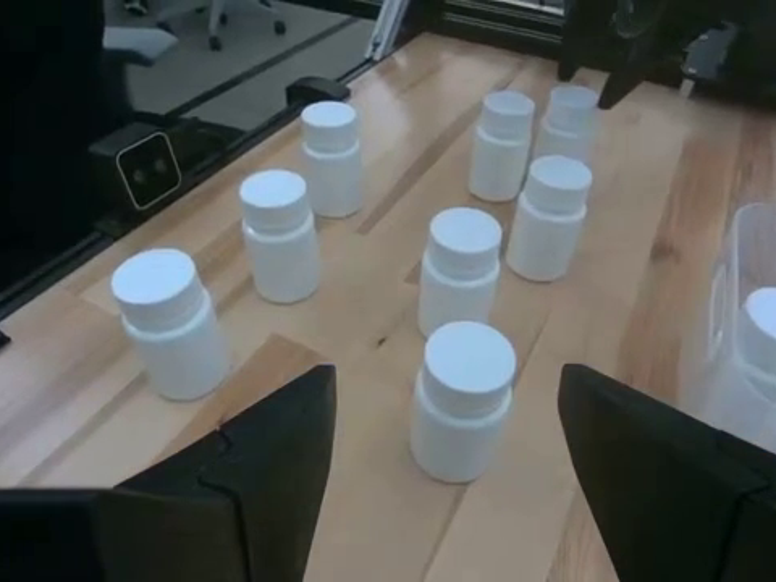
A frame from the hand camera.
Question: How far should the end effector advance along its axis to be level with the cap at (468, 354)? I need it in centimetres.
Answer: approximately 8.7 cm

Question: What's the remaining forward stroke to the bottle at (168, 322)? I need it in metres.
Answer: approximately 0.114 m

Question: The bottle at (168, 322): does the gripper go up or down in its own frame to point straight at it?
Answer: down

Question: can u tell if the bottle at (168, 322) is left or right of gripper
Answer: left

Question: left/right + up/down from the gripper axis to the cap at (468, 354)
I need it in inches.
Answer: right by 0.6 in, down by 1.4 in

